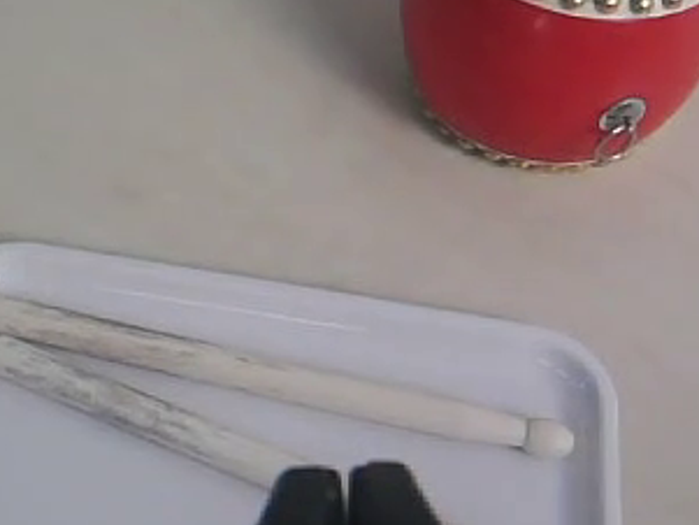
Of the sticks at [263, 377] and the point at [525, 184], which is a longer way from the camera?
point at [525, 184]
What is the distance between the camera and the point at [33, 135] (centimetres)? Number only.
49.7
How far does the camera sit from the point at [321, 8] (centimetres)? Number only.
56.4
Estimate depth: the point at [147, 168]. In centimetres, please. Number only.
49.2
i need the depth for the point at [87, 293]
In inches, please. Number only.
17.6
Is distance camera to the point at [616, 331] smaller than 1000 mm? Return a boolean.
True
